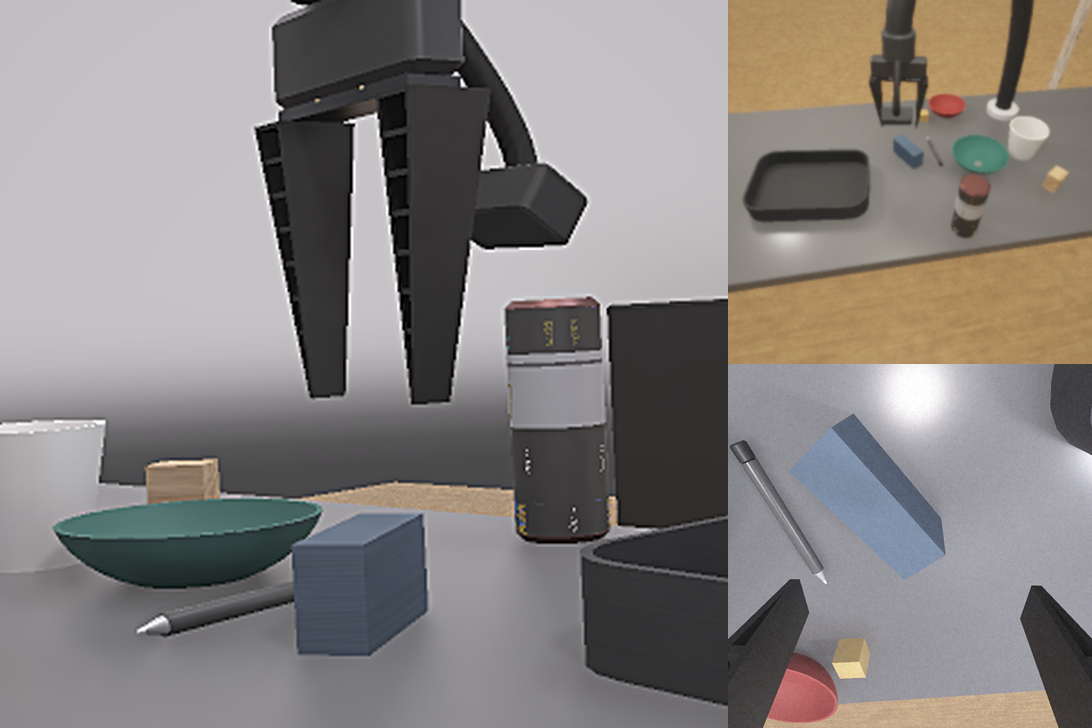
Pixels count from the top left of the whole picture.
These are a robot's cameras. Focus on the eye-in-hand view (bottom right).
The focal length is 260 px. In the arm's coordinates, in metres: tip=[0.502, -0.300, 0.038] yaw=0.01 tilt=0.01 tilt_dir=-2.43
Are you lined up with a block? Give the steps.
Block: at (872, 497)
Spot straight below the gripper: (918, 490)
Error right in the picture ≈ -0.022 m
Error up in the picture ≈ 0.012 m (as if seen from straight overhead; perspective puts the point's pixel below the landing spot)
Picture right, in the arm's axes = (cos(yaw), sin(yaw)) = (cos(0.01), sin(0.01)) = (1.000, 0.010)
Picture up, in the arm's axes = (-sin(yaw), cos(yaw)) = (-0.010, 1.000)
Move = error right * picture right + error up * picture up = -0.022 * (1.000, 0.010) + 0.012 * (-0.010, 1.000) = (-0.022, 0.012) m
New position = tip + move = (0.502, -0.300) + (-0.022, 0.012) = (0.480, -0.288) m
Distance to move = sqrt((-0.022)^2 + 0.012^2) = 0.025 m
Lined up (within 0.02 m)? 0.025 >= 0.02, so no
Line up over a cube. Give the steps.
Cube: at (851, 658)
Spot straight below the gripper: (918, 490)
Error right in the picture ≈ -0.056 m
Error up in the picture ≈ -0.152 m
Picture right, in the arm's axes = (cos(yaw), sin(yaw)) = (cos(0.01), sin(0.01)) = (1.000, 0.010)
Picture up, in the arm's axes = (-sin(yaw), cos(yaw)) = (-0.010, 1.000)
Move = error right * picture right + error up * picture up = -0.056 * (1.000, 0.010) + (-0.152) * (-0.010, 1.000) = (-0.054, -0.153) m
New position = tip + move = (0.502, -0.300) + (-0.054, -0.153) = (0.448, -0.453) m
Distance to move = sqrt((-0.054)^2 + (-0.153)^2) = 0.162 m
Already lined up (within 0.02 m)? 0.162 >= 0.02, so no
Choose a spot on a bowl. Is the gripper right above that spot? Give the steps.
Bowl: at (805, 693)
Spot straight below the gripper: (918, 490)
Error right in the picture ≈ -0.121 m
Error up in the picture ≈ -0.241 m
Picture right, in the arm's axes = (cos(yaw), sin(yaw)) = (cos(0.01), sin(0.01)) = (1.000, 0.010)
Picture up, in the arm's axes = (-sin(yaw), cos(yaw)) = (-0.010, 1.000)
Move = error right * picture right + error up * picture up = -0.121 * (1.000, 0.010) + (-0.241) * (-0.010, 1.000) = (-0.119, -0.242) m
New position = tip + move = (0.502, -0.300) + (-0.119, -0.242) = (0.383, -0.542) m
Distance to move = sqrt((-0.119)^2 + (-0.242)^2) = 0.270 m
Lined up (within 0.02 m)? 0.270 >= 0.02, so no
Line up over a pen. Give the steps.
Pen: at (777, 506)
Spot straight below the gripper: (918, 490)
Error right in the picture ≈ -0.091 m
Error up in the picture ≈ -0.010 m
Picture right, in the arm's axes = (cos(yaw), sin(yaw)) = (cos(0.01), sin(0.01)) = (1.000, 0.010)
Picture up, in the arm's axes = (-sin(yaw), cos(yaw)) = (-0.010, 1.000)
Move = error right * picture right + error up * picture up = -0.091 * (1.000, 0.010) + (-0.010) * (-0.010, 1.000) = (-0.091, -0.011) m
New position = tip + move = (0.502, -0.300) + (-0.091, -0.011) = (0.411, -0.311) m
Distance to move = sqrt((-0.091)^2 + (-0.011)^2) = 0.092 m
Already lined up (within 0.02 m)? 0.092 >= 0.02, so no
